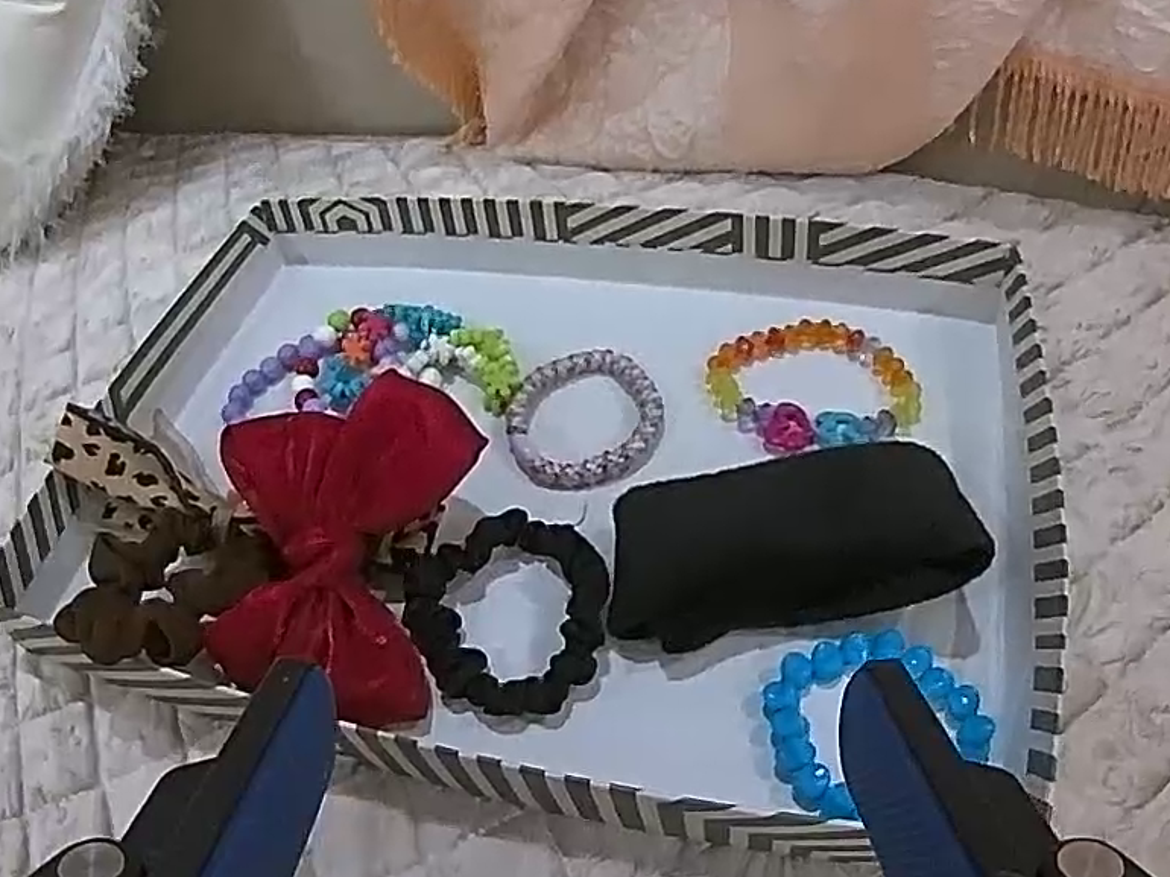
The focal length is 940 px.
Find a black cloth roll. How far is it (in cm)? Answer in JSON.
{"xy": [795, 546], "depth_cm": 25.3}
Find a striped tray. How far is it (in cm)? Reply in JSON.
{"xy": [1038, 409], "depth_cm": 27.4}
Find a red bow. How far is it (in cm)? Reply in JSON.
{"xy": [347, 531], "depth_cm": 27.2}
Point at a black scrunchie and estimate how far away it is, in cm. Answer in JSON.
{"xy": [514, 614], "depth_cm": 28.3}
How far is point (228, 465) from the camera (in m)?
0.27
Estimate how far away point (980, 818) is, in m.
0.08
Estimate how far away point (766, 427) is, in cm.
31.7
